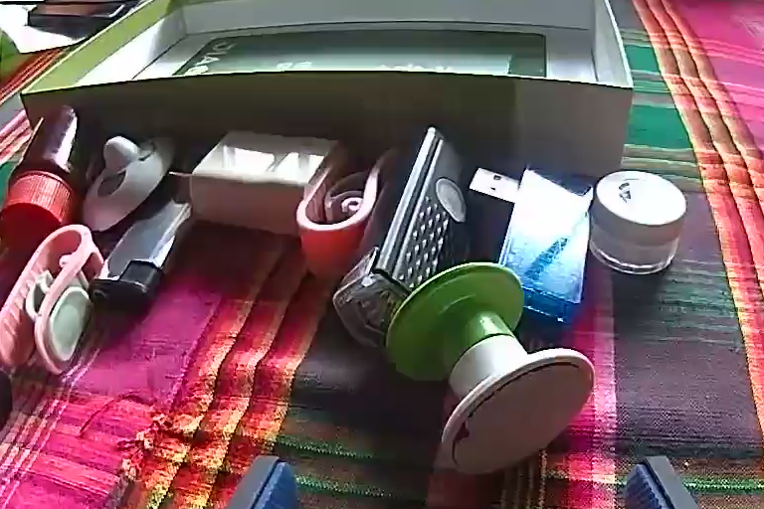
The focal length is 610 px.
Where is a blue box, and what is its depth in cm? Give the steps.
Position in the image: (548, 243)
Edge pixels: (505, 237), (586, 259)
Size in pixels = sqrt((586 - 505)^2 + (259 - 237)^2) = 84 px
True size: about 2.2 cm
Distance from the camera = focal length * true size / size in pixels = 610 * 2.2 / 84 = 16.0 cm
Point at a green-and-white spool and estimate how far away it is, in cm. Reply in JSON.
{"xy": [488, 359], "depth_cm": 11.7}
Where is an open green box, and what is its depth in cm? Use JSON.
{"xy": [340, 100], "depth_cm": 19.2}
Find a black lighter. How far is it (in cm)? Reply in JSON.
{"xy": [141, 259], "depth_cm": 16.4}
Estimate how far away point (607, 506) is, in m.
0.122
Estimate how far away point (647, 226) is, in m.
0.159
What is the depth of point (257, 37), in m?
0.305
